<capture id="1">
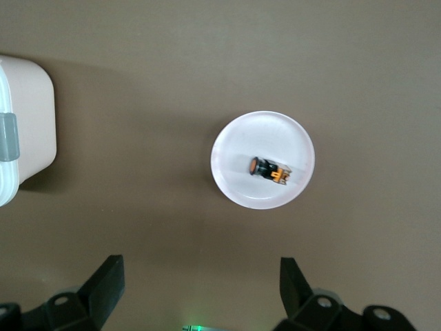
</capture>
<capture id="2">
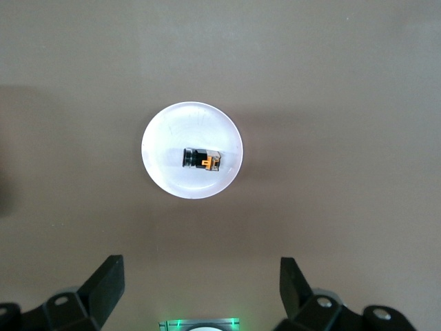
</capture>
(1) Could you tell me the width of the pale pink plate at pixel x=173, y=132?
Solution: 18.6 centimeters
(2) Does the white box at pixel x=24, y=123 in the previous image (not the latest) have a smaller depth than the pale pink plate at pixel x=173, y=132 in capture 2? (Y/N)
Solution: Y
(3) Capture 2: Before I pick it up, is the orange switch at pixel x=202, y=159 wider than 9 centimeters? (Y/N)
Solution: N
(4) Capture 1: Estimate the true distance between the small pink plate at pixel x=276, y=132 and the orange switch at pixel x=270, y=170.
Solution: 7.0 centimeters
